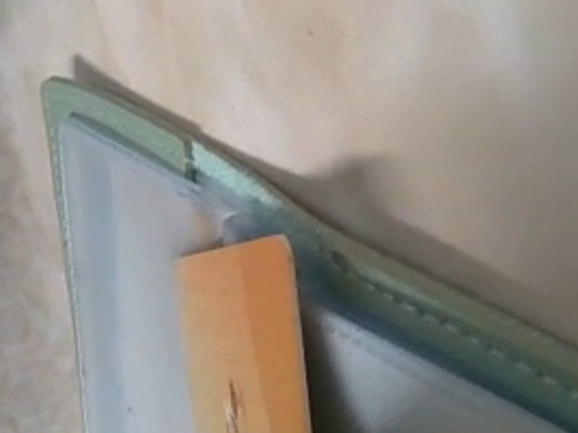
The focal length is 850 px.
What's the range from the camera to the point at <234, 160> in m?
~0.124 m.
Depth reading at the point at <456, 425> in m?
~0.090 m.
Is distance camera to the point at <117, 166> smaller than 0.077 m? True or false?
False.
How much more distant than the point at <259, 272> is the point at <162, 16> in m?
~0.028 m.
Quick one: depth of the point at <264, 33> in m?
~0.110 m.
